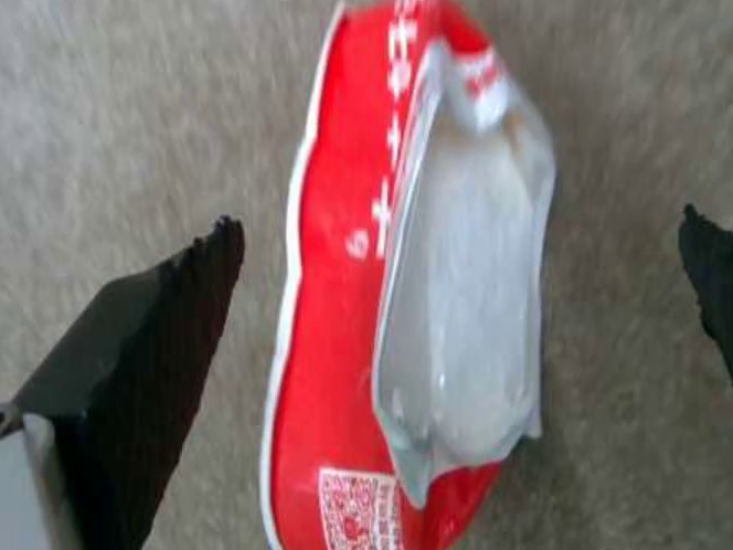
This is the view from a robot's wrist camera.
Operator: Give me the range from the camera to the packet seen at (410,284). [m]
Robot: Around 0.14 m
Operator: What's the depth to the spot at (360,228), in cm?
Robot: Around 19 cm
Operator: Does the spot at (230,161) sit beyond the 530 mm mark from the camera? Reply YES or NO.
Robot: NO
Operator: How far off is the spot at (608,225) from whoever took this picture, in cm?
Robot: Around 18 cm
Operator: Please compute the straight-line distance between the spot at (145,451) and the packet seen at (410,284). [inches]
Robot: Around 3 in
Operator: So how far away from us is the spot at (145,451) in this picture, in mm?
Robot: Around 90 mm
